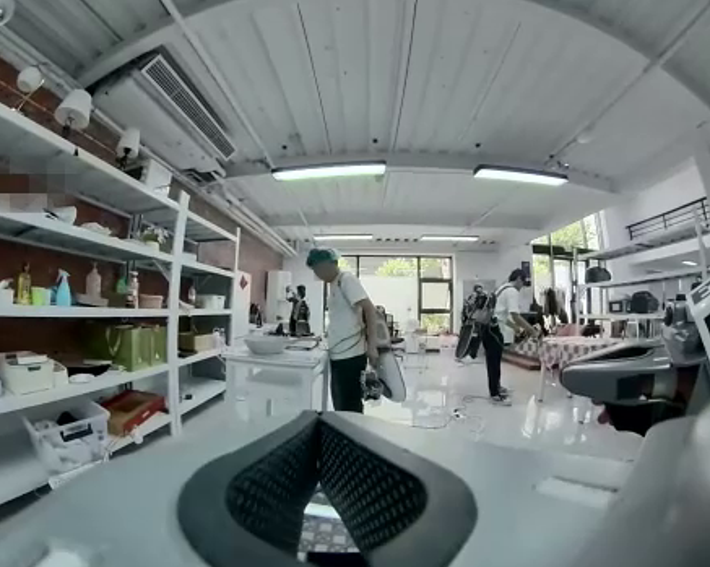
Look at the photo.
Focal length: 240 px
Which object has the greater depth, pixel (163, 281) or pixel (335, 181)?
Answer: pixel (335, 181)
Which object has the greater depth, pixel (291, 239) or pixel (509, 424)?
Answer: pixel (291, 239)
Which object has the greater depth, pixel (158, 158) or pixel (104, 299)?
Answer: pixel (158, 158)
Estimate how far from the lens pixel (163, 379) is. In m, please. Just the number.
Answer: 1.94
How far are pixel (335, 181) and pixel (509, 424) from each other, in m? Just the number.
Answer: 3.56
How far is pixel (158, 158) to pixel (163, 379), in m? Just the number.
Answer: 2.27
